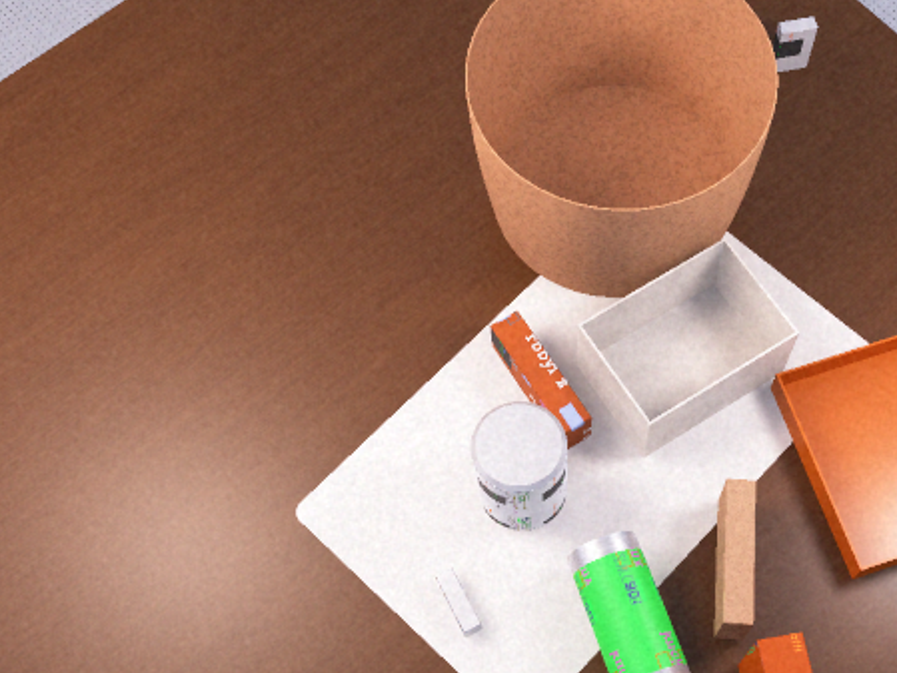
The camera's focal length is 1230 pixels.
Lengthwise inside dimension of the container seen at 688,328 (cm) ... 14.3
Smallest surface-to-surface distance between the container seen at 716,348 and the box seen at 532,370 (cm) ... 2.6
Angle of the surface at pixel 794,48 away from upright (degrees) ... 0
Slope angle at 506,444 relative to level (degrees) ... 0
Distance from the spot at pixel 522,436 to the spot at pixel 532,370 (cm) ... 10.7
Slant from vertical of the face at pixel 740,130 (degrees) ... 6
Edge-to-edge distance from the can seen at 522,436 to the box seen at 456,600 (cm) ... 5.4
